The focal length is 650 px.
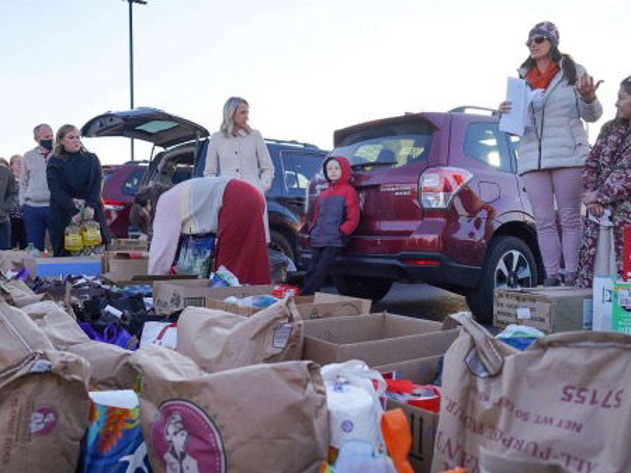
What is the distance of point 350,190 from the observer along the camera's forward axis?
5178 mm

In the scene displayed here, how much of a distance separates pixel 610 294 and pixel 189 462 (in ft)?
8.05

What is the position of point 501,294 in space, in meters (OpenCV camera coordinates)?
(1.02, 0.32, 3.60)

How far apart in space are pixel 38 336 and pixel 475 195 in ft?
11.3

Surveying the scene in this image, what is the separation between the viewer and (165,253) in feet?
15.1

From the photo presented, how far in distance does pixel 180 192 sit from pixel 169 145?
3249mm

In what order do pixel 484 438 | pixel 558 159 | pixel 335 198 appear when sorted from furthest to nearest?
pixel 335 198 > pixel 558 159 > pixel 484 438

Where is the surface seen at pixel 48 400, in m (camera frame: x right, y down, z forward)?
(-0.75, 0.46, 1.80)

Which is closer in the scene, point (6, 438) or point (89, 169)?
point (6, 438)

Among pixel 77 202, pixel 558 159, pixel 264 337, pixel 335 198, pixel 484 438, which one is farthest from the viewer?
pixel 77 202

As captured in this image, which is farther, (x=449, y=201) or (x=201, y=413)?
(x=449, y=201)

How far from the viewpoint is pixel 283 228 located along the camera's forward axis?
687 centimetres

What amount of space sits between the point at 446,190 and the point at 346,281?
1.63 m

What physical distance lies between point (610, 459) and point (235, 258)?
345 centimetres

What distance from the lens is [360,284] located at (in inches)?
239

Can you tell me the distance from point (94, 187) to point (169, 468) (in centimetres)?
493

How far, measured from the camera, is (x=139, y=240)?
6422 millimetres

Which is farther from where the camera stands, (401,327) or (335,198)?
(335,198)

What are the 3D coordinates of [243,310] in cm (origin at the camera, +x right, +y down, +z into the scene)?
(-31, 32, 282)

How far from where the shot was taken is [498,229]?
4.92 metres

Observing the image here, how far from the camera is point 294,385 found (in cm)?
162

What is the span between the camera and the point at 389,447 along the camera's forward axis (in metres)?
1.59

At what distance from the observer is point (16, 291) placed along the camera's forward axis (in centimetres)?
303
